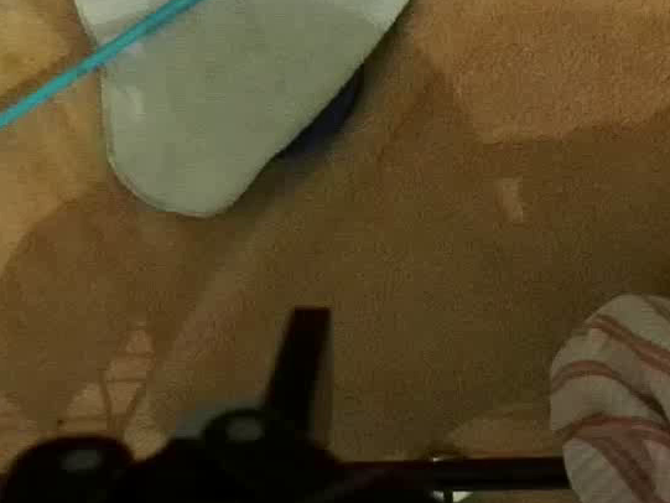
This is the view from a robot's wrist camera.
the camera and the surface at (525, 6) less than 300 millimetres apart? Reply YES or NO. NO
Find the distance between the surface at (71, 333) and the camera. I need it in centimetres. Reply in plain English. The z-distance from the camera to the surface at (71, 333) is 56 centimetres.
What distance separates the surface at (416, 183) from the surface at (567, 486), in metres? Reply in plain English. The 3D distance between the surface at (416, 183) and the surface at (567, 486) comes to 0.19 metres.
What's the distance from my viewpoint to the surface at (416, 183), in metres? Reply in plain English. Along the camera's viewing axis, the surface at (416, 183) is 0.50 metres out.
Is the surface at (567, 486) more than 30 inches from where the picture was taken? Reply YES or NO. NO
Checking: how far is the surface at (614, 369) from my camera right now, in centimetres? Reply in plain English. Seen from the camera, the surface at (614, 369) lies at a depth of 40 centimetres.
